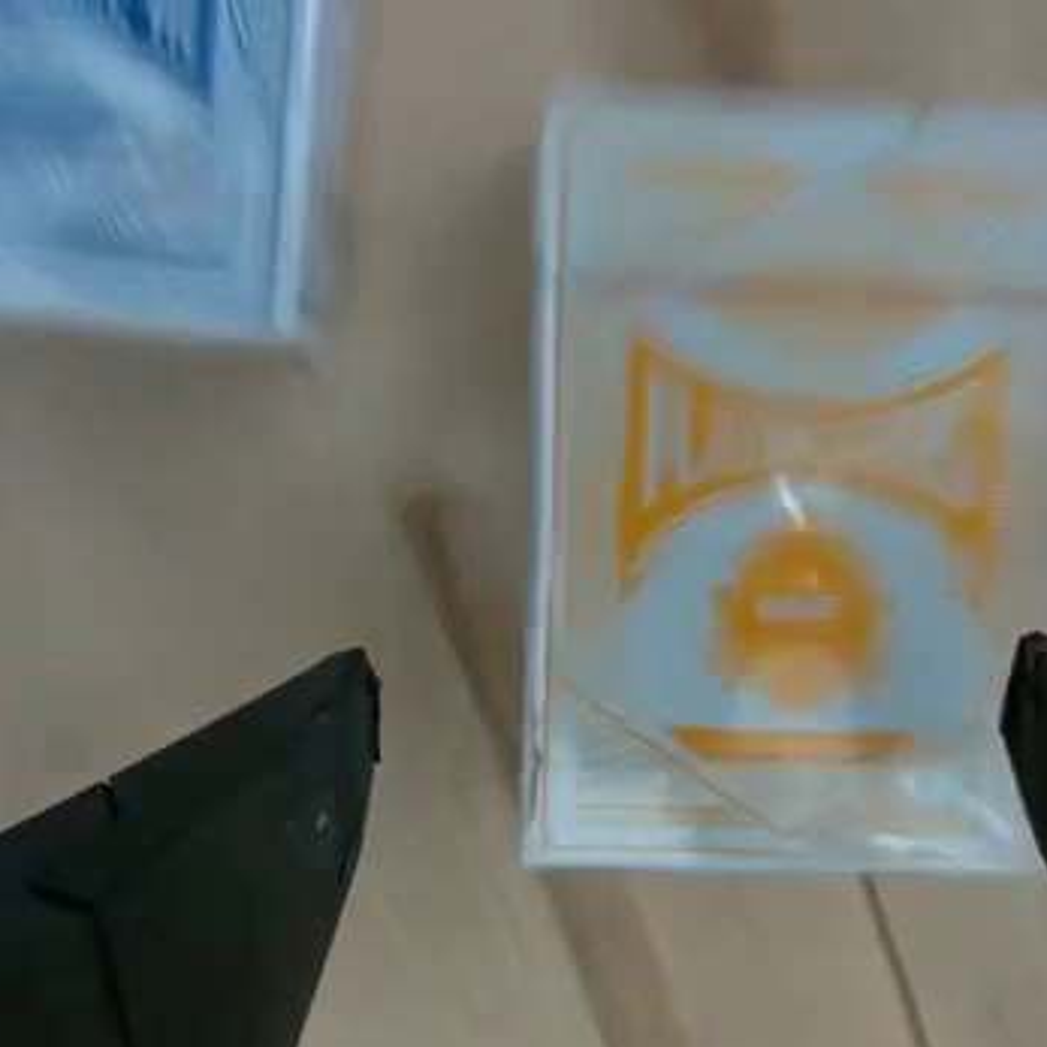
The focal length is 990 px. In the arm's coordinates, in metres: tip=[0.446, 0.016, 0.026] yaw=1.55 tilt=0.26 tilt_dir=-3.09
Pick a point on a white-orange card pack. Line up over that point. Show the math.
White-orange card pack: pixel (837, 270)
Where the gripper would land: (709, 683)
Gap right in the picture ≈ 0.013 m
Gap up in the picture ≈ 0.047 m
Picture right, in the arm's axes = (cos(yaw), sin(yaw)) = (cos(1.55), sin(1.55)) = (0.021, 1.000)
Picture up, in the arm's axes = (-sin(yaw), cos(yaw)) = (-1.000, 0.021)
Move = gap right × picture right + gap up × picture up = 0.013 × (0.021, 1.000) + 0.047 × (-1.000, 0.021) = (-0.047, 0.014) m
Target = tip + move = (0.446, 0.016) + (-0.047, 0.014) = (0.399, 0.030) m
Length of the move = √((-0.047)² + 0.014²) = 0.049 m
Lined up before moving (within 0.02 m)? 0.049 ≥ 0.02, so no
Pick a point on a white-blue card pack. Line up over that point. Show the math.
White-blue card pack: pixel (58, 161)
Where the gripper would land: (709, 683)
Gap right in the picture ≈ -0.074 m
Gap up in the picture ≈ 0.059 m
Picture right, in the arm's axes = (cos(yaw), sin(yaw)) = (cos(1.55), sin(1.55)) = (0.021, 1.000)
Picture up, in the arm's axes = (-sin(yaw), cos(yaw)) = (-1.000, 0.021)
Move = gap right × picture right + gap up × picture up = -0.074 × (0.021, 1.000) + 0.059 × (-1.000, 0.021) = (-0.061, -0.073) m
Target = tip + move = (0.446, 0.016) + (-0.061, -0.073) = (0.385, -0.057) m
Length of the move = √((-0.061)² + (-0.073)²) = 0.095 m
Lined up before moving (within 0.02 m)? 0.095 ≥ 0.02, so no
